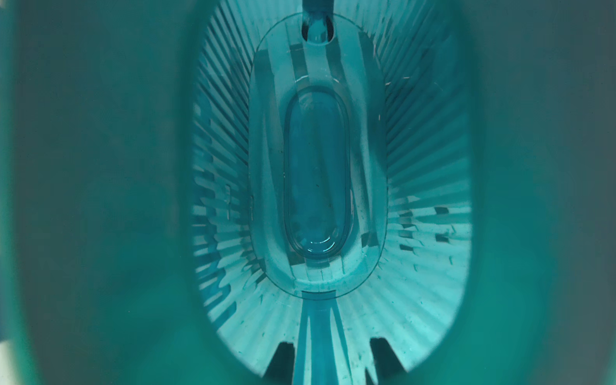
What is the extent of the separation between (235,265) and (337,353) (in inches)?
2.52

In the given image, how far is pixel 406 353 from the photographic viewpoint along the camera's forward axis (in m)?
0.111

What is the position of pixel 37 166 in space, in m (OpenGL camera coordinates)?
(-0.064, 0.006, -0.065)

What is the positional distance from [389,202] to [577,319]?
3.72 inches

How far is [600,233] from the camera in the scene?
2.36 inches

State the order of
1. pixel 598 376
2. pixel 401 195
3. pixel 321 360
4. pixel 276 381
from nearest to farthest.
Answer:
pixel 598 376 → pixel 276 381 → pixel 321 360 → pixel 401 195

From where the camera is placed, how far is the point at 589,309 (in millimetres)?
59

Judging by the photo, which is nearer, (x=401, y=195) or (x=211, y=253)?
(x=211, y=253)

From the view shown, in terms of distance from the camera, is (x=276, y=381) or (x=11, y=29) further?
(x=276, y=381)

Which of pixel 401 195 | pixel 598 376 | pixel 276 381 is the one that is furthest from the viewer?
pixel 401 195

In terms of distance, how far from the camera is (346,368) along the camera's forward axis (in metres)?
0.111

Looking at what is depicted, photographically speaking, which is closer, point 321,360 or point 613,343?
point 613,343

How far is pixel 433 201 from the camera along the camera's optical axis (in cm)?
12.8

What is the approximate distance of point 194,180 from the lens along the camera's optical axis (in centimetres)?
12.6

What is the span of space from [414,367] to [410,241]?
0.060 metres

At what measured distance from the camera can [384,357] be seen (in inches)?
3.59

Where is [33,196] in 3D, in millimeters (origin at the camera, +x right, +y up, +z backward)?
(-65, -1, -64)

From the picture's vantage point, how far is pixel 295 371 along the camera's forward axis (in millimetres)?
100

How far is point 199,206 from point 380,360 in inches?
3.92

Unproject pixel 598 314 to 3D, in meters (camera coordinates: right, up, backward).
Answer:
(0.069, -0.027, -0.057)

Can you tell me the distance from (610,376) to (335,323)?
0.099 metres

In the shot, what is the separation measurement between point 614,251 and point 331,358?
0.101 metres

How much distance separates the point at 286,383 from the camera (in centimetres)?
8.8
